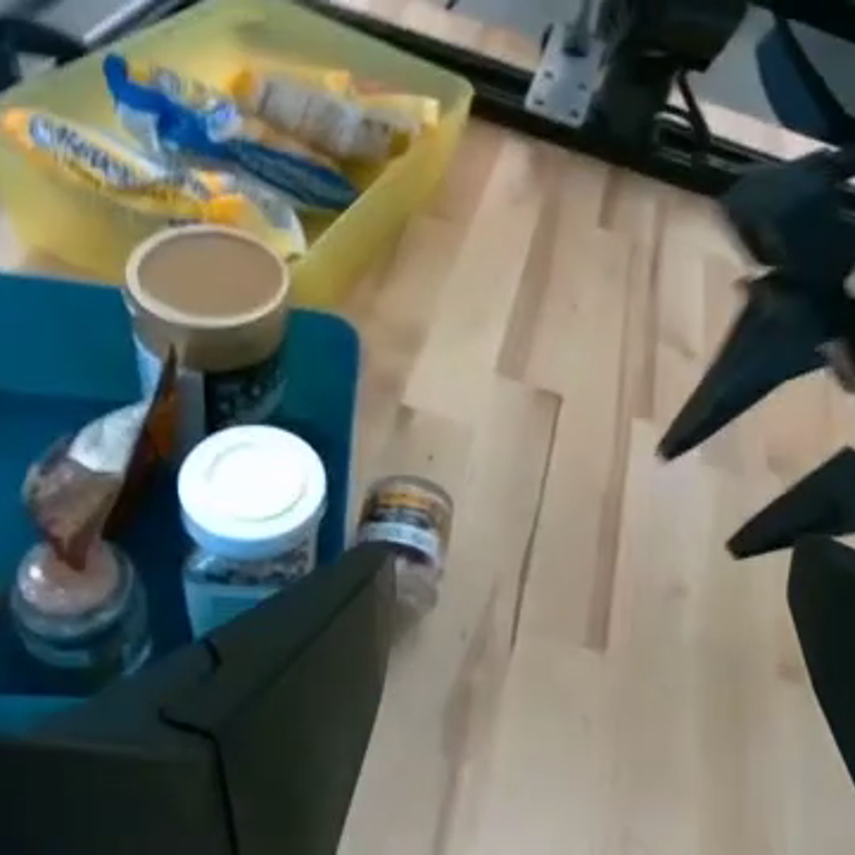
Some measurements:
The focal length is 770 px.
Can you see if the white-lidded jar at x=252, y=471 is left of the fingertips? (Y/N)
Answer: Y
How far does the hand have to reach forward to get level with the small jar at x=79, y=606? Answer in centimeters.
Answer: 12.1 cm
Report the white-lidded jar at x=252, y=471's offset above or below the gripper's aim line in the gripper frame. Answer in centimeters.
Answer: Down by 3.9 cm
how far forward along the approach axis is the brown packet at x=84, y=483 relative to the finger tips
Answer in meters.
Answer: 0.150 m
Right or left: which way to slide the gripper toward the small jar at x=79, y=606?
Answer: Left
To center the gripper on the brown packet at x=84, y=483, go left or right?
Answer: Left
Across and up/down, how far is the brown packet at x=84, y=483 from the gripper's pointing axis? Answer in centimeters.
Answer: Left by 16.7 cm and down by 5.3 cm
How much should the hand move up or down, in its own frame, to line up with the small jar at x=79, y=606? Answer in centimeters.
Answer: Down by 8.5 cm
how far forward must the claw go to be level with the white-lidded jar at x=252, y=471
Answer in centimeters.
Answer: 12.9 cm
